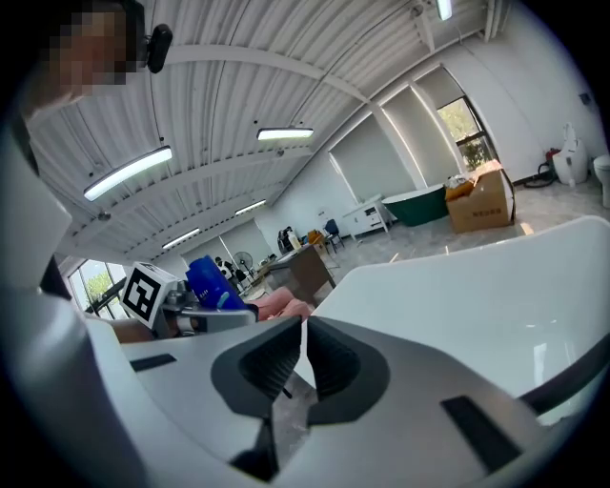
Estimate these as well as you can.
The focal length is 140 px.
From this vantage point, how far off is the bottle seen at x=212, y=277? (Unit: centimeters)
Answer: about 19.3 centimeters
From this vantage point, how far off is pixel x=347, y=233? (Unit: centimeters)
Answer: about 444.3 centimeters
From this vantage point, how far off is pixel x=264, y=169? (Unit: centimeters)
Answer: about 353.3 centimeters
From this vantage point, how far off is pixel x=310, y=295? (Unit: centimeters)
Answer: about 178.1 centimeters
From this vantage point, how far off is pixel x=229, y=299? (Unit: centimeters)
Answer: about 19.3 centimeters
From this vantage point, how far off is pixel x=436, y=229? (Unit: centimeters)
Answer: about 183.7 centimeters
